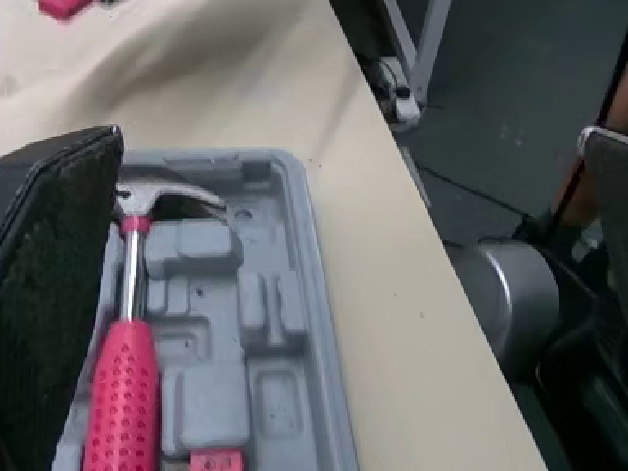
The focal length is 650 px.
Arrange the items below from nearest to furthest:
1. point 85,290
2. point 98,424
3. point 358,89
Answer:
point 85,290 < point 98,424 < point 358,89

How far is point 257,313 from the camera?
0.799ft

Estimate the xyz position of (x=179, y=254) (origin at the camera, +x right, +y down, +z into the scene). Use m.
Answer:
(-0.053, 0.007, 0.255)

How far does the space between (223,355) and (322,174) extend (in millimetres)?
128

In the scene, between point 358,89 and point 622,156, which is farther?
point 358,89

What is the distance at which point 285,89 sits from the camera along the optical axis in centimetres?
38.4

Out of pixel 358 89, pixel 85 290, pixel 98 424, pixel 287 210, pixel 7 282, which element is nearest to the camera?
pixel 7 282

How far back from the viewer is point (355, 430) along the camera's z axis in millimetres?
228

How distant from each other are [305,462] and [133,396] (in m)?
0.059

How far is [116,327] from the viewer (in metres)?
0.223

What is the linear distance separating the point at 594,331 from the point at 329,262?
167 mm

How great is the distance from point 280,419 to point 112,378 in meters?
0.057

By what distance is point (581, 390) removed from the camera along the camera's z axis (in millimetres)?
337

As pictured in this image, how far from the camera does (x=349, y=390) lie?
23.9cm

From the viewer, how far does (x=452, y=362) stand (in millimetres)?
252

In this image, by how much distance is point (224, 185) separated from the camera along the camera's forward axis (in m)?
0.292

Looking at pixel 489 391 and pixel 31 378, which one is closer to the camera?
pixel 31 378

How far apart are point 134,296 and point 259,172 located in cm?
8.5

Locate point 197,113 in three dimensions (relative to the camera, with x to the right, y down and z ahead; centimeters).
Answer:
(-6.6, -6.9, 36.0)

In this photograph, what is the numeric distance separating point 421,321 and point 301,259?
0.055 meters

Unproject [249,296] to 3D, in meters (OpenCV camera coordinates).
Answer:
(-0.025, 0.023, 0.249)

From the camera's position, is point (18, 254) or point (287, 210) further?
point (287, 210)

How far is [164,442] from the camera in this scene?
7.94 inches
